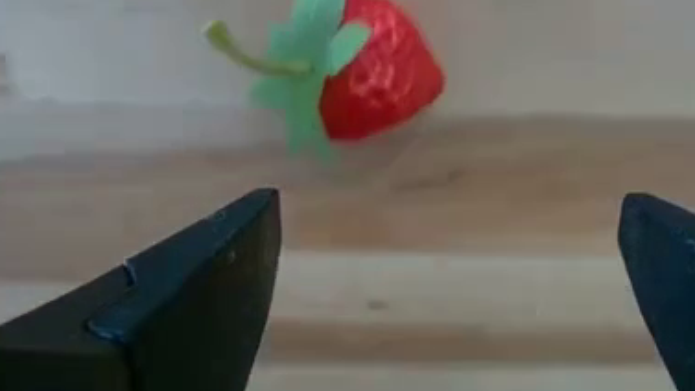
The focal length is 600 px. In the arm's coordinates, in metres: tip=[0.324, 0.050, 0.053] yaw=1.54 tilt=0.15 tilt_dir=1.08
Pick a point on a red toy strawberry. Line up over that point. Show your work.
Red toy strawberry: at (375, 78)
Spot straight below the gripper: (410, 128)
Gap right in the image ≈ -0.012 m
Gap up in the image ≈ 0.024 m
Image right, in the arm's axes = (cos(yaw), sin(yaw)) = (cos(1.54), sin(1.54)) = (0.031, 1.000)
Image up, in the arm's axes = (-sin(yaw), cos(yaw)) = (-1.000, 0.031)
Move = gap right · image right + gap up · image up = -0.012 · (0.031, 1.000) + 0.024 · (-1.000, 0.031) = (-0.024, -0.011) m
Target = tip + move = (0.324, 0.050) + (-0.024, -0.011) = (0.300, 0.039) m
Length of the move = √((-0.024)² + (-0.011)²) = 0.026 m
Lined up already (within 0.02 m)? 0.026 ≥ 0.02, so no
